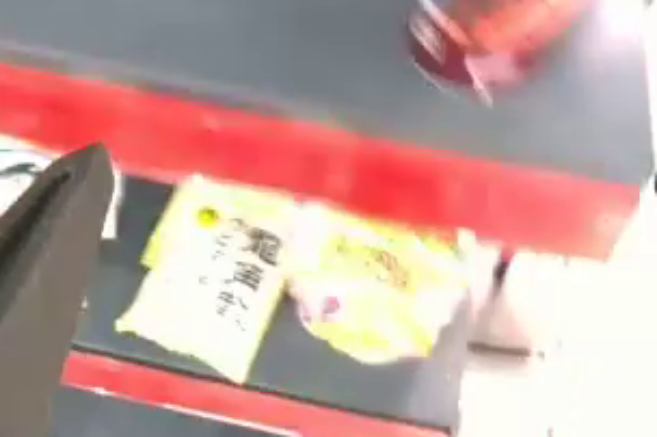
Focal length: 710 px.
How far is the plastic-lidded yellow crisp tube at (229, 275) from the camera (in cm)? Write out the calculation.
True span: about 14.9 cm
Endpoints: (149, 241), (280, 297)
Span in the image = sqrt((280 - 149)^2 + (297 - 241)^2) = 142 px
Depth = focal length * true span / span in the image = 710 * 14.9 / 142 = 74.5 cm
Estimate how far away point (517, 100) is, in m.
0.32
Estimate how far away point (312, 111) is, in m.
0.31
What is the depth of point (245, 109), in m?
0.31
